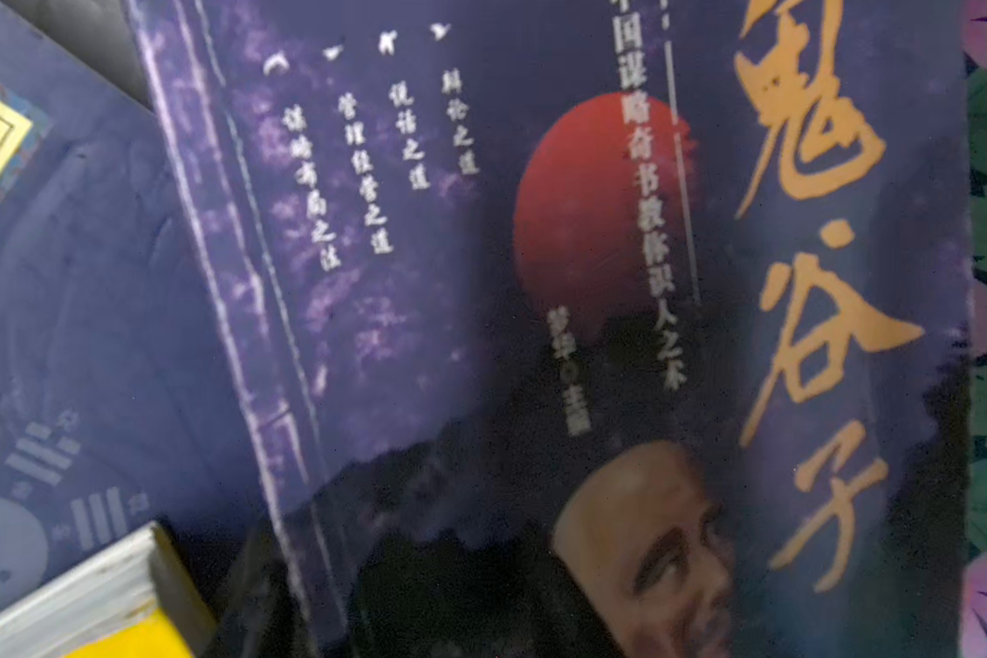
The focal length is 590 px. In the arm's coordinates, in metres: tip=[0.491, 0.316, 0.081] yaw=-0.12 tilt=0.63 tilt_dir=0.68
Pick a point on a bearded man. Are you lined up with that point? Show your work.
Bearded man: at (664, 577)
Going straight down, the gripper lands at: (401, 587)
Offset right in the picture: about 0.047 m
Offset up in the picture: about -0.004 m
Picture right, in the arm's axes = (cos(yaw), sin(yaw)) = (cos(-0.12), sin(-0.12)) = (0.993, -0.120)
Picture up, in the arm's axes = (-sin(yaw), cos(yaw)) = (0.120, 0.993)
Move = offset right * picture right + offset up * picture up = 0.047 * (0.993, -0.120) + (-0.004) * (0.120, 0.993) = (0.046, -0.010) m
New position = tip + move = (0.491, 0.316) + (0.046, -0.010) = (0.537, 0.306) m
Distance to move = sqrt(0.046^2 + (-0.010)^2) = 0.047 m
Lined up (within 0.02 m)? 0.047 >= 0.02, so no
